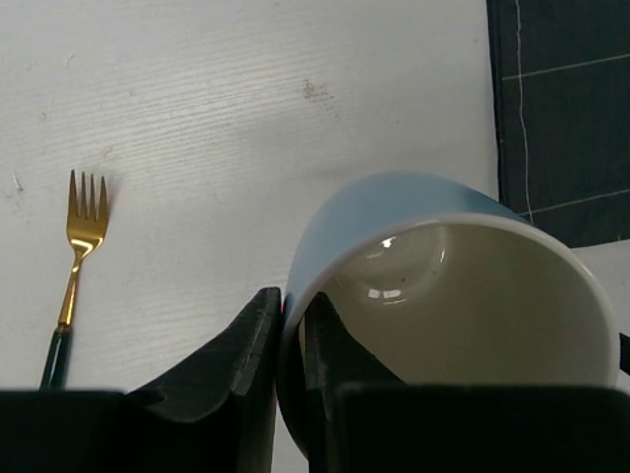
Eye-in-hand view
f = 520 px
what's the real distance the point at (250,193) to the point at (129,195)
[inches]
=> 3.0
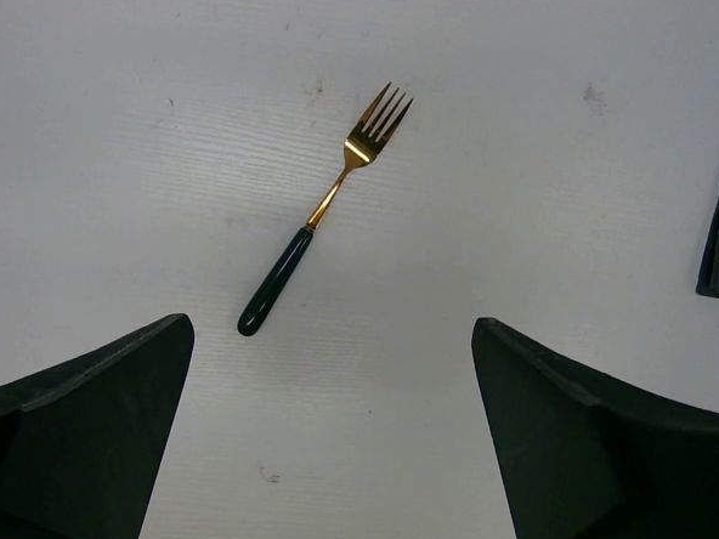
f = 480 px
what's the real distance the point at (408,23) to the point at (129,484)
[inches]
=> 12.0
